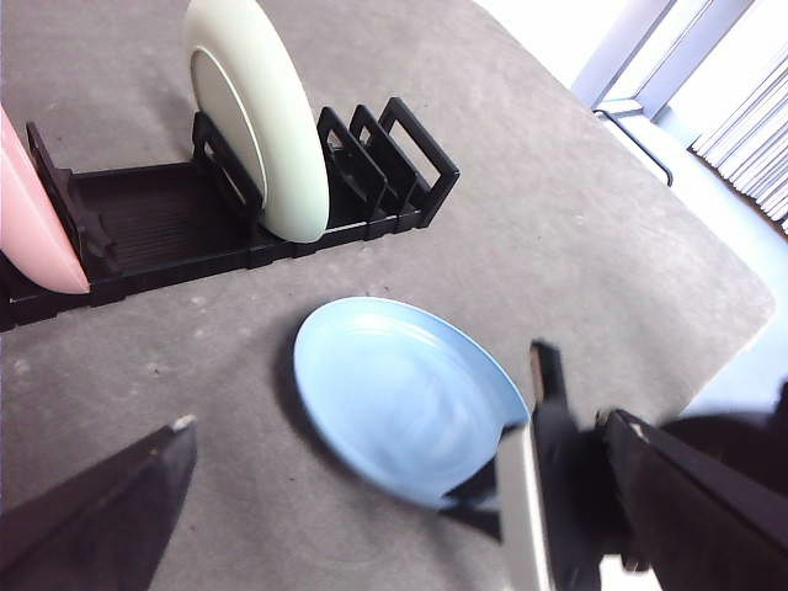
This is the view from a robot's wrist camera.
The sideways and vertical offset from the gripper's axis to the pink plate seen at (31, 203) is 183 mm left and 17 mm up.
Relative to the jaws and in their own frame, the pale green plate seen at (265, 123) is 87 mm left, 49 mm up and 262 mm forward.
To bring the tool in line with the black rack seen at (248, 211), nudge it left.
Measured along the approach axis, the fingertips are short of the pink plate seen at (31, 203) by 168 mm.
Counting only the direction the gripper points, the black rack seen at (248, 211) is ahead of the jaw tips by 340 mm.
